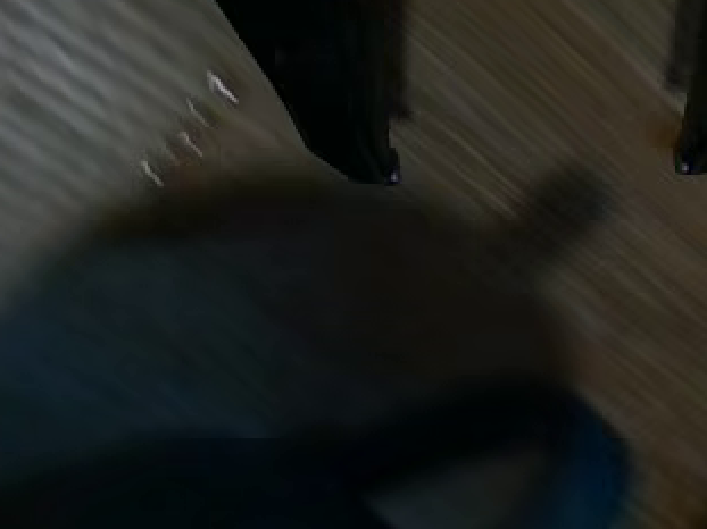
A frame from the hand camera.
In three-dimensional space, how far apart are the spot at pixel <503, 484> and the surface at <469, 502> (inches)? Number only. 0.3
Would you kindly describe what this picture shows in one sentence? A dim, motion-blurred view shows two dark pointed shapes at the top edge, a brown streaked surface, a pale grey striped area at the upper left, and a large dark blurry shape with some blue in the lower part.
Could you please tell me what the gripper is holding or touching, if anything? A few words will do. Nothing that can be clearly made out
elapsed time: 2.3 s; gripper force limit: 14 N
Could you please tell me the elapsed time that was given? 2.3 s
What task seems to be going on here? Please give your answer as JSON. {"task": "unclear", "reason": "the view is dark and heavily blurred"}
